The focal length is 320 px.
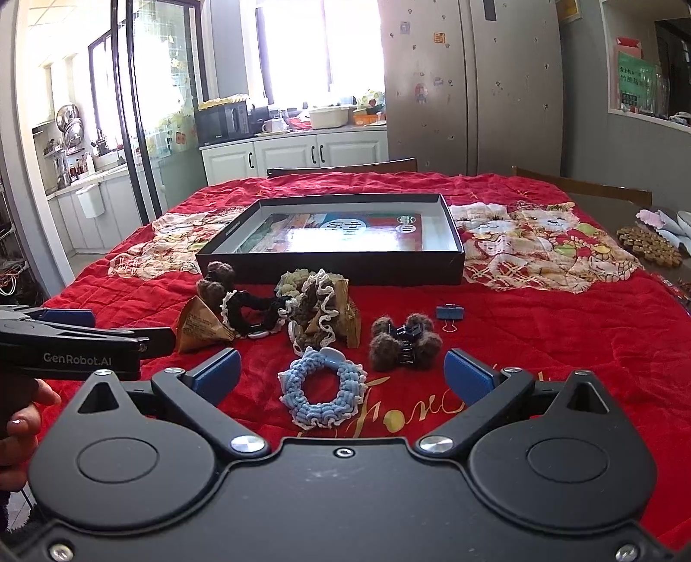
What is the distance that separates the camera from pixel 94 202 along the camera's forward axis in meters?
2.238

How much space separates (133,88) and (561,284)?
2.230 meters

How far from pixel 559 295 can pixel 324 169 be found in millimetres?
782

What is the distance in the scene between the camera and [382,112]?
185.8 centimetres

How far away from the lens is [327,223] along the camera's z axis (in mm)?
509

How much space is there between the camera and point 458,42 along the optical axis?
1147mm

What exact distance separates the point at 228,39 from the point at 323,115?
3.803ft

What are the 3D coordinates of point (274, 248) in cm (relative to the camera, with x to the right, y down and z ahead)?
(-10.0, -3.3, 45.0)

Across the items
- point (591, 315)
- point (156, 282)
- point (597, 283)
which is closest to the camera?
point (591, 315)

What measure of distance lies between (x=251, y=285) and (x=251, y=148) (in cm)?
190.7

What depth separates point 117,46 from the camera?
1211mm

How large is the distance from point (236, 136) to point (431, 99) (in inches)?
53.22

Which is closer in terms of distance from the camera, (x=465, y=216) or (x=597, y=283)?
(x=597, y=283)

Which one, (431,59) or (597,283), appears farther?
(431,59)

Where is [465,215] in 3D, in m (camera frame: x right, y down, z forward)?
(0.205, -0.096, 0.510)

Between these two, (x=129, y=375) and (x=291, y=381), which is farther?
(x=291, y=381)

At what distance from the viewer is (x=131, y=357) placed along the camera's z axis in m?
0.134

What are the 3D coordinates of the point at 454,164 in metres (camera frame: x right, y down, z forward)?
(0.543, -0.530, 1.460)

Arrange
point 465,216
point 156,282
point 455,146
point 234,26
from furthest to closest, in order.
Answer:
point 234,26 → point 455,146 → point 465,216 → point 156,282

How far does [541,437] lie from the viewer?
5.1 centimetres

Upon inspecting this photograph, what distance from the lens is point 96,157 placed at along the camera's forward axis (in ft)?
9.000

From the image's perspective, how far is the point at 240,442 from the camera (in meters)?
0.055

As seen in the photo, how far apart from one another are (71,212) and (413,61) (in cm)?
348.5
